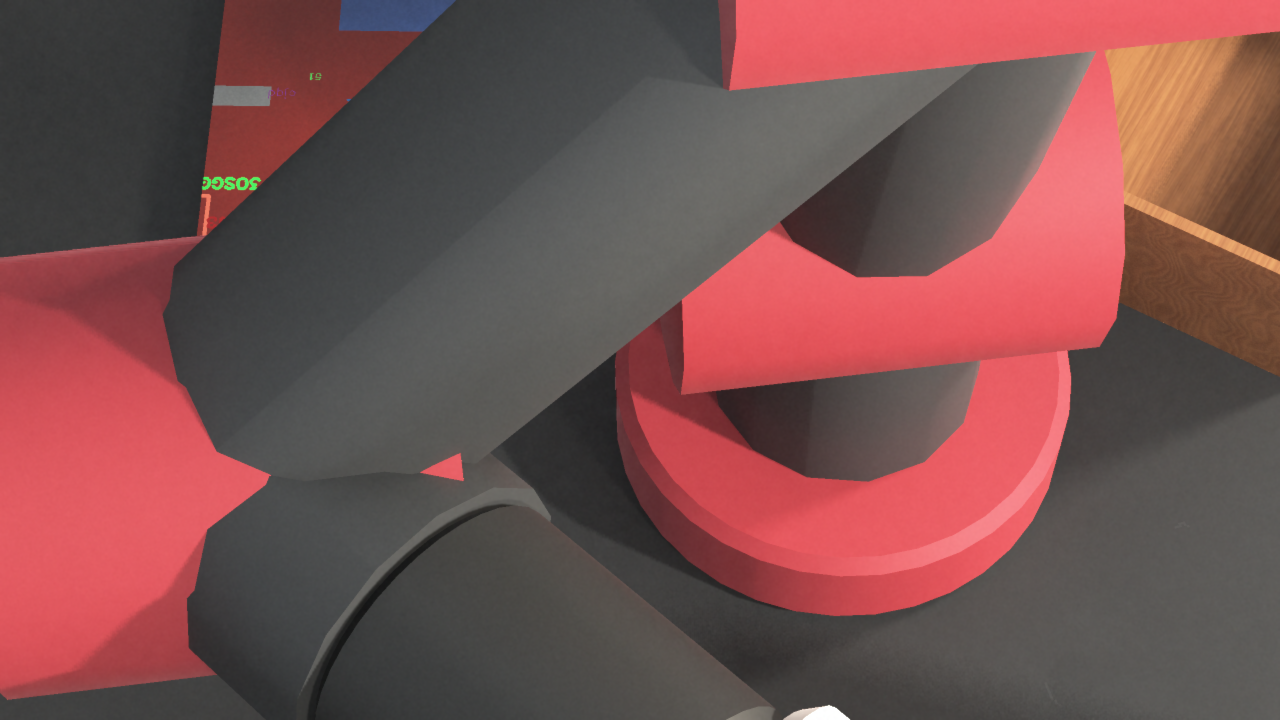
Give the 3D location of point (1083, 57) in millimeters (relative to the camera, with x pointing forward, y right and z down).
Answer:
(572, 94, -64)

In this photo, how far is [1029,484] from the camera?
783mm

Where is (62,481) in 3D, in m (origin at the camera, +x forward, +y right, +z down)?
(0.586, -0.126, 0.026)

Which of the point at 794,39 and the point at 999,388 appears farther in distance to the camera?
the point at 999,388

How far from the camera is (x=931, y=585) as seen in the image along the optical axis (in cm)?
78.7

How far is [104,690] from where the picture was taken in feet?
2.583

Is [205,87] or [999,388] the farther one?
[205,87]

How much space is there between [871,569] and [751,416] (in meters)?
0.056

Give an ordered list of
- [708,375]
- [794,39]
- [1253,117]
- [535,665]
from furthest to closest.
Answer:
[1253,117]
[708,375]
[535,665]
[794,39]

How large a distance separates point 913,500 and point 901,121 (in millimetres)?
263

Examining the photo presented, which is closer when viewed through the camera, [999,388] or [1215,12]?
[1215,12]

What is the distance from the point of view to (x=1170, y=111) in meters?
0.886

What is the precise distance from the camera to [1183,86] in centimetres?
89.1

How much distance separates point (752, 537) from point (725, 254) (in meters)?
0.231

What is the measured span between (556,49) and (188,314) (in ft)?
0.388

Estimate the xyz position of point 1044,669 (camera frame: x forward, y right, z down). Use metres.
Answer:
(0.790, 0.118, 0.091)

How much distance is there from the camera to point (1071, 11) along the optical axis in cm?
48.8

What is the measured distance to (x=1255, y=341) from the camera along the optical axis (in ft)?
2.725

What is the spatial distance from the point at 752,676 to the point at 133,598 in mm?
245

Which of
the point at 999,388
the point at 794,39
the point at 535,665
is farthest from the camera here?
the point at 999,388

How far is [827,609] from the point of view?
31.14 inches

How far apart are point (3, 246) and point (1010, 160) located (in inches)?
15.16

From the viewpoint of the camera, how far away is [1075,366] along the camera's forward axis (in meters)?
0.841
